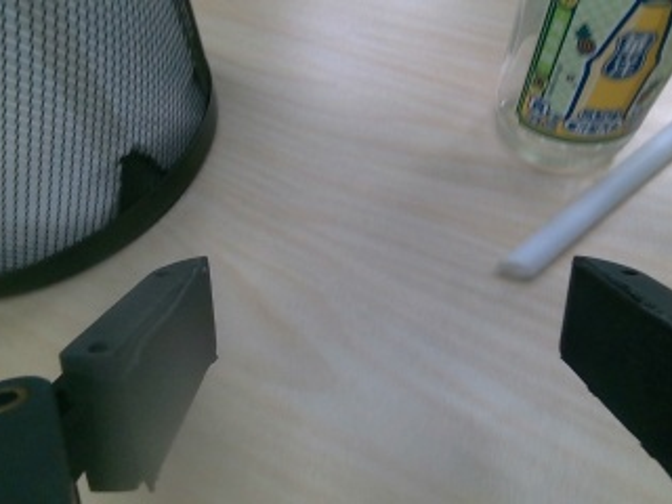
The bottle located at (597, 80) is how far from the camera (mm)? about 171 mm
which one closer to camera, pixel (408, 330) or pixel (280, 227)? pixel (408, 330)
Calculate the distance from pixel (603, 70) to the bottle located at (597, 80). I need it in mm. about 5 mm
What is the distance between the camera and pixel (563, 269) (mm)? about 180 mm
